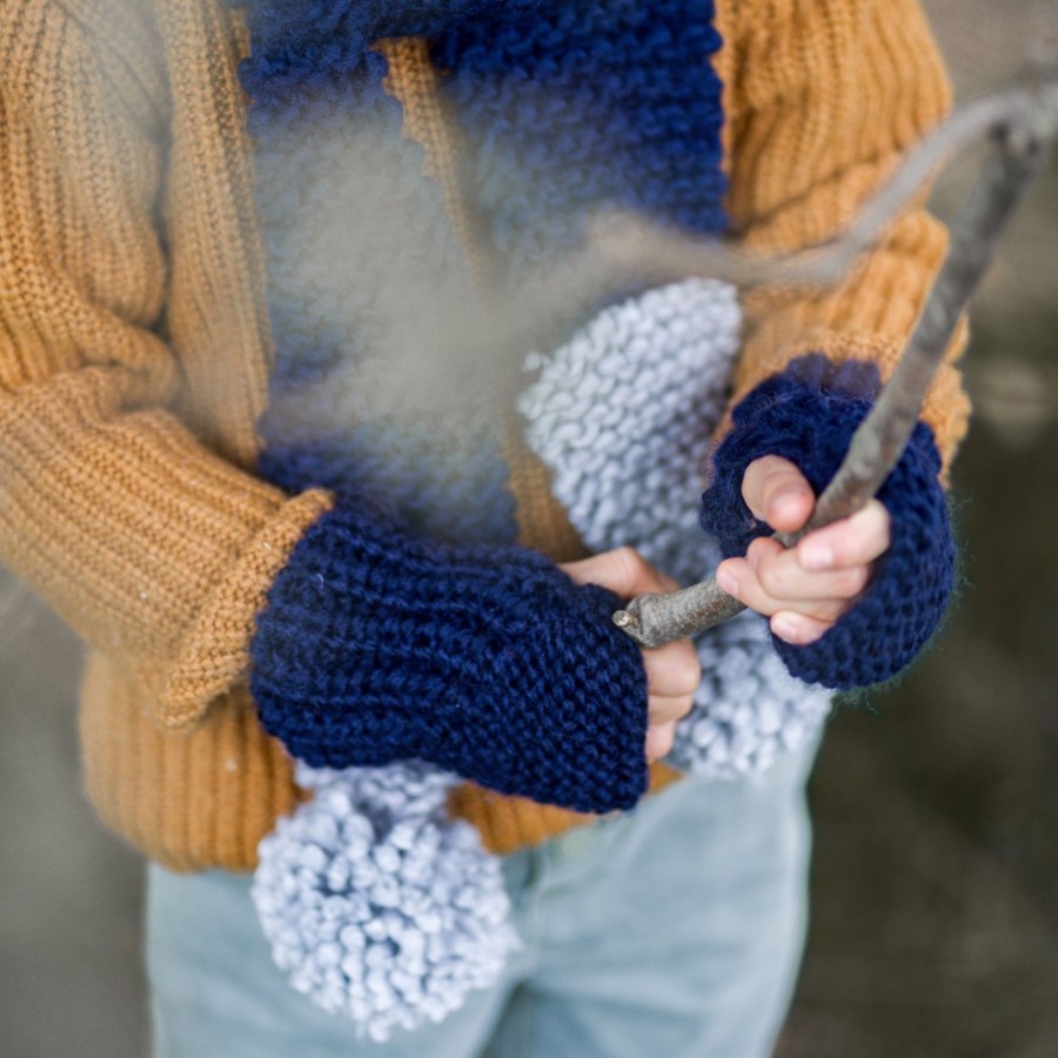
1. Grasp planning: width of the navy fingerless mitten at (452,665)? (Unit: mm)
Around 72 millimeters across.
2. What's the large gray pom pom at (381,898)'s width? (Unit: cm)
roughly 8.4 centimeters
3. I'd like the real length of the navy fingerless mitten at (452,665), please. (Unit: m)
It's 0.132 meters long.
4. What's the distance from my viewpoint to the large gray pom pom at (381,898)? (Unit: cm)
Roughly 58.5 centimeters from the viewpoint.
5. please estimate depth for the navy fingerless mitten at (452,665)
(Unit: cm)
Maybe 54.8 centimeters.
